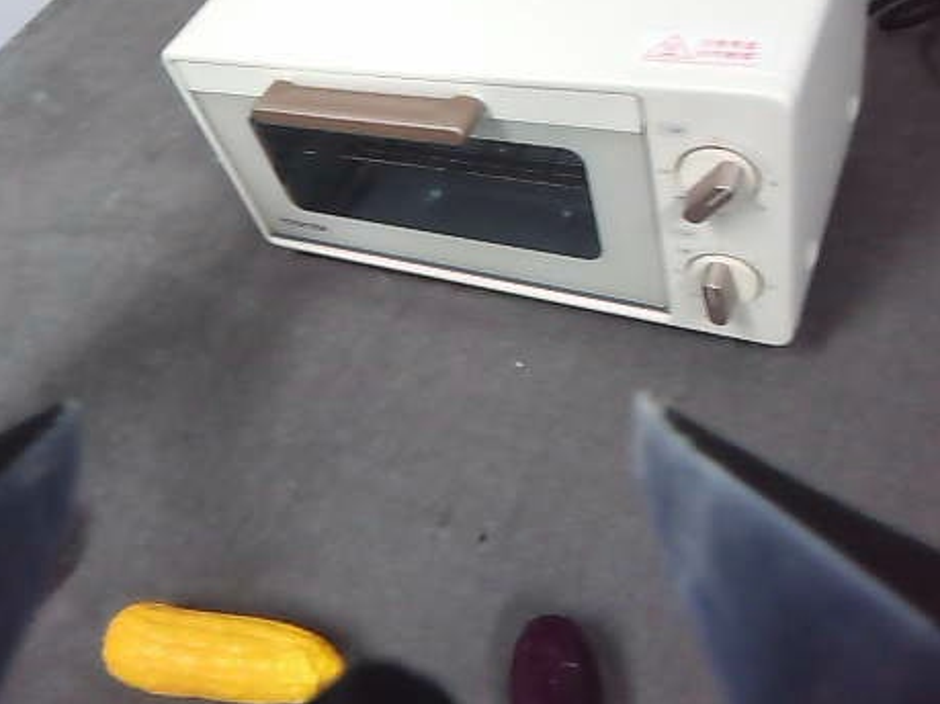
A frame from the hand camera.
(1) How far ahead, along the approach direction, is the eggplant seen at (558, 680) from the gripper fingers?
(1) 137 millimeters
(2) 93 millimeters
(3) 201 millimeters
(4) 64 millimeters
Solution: (3)
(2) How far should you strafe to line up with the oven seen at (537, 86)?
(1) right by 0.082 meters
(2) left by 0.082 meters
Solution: (1)
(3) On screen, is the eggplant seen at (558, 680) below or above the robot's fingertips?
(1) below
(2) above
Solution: (1)
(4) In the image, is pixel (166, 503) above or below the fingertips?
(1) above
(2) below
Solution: (2)
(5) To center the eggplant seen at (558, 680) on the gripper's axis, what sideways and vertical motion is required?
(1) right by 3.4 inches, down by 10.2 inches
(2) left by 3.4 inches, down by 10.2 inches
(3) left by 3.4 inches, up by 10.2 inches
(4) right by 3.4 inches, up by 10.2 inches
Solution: (1)
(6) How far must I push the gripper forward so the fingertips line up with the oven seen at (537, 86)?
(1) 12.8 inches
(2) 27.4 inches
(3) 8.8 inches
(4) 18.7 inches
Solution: (1)
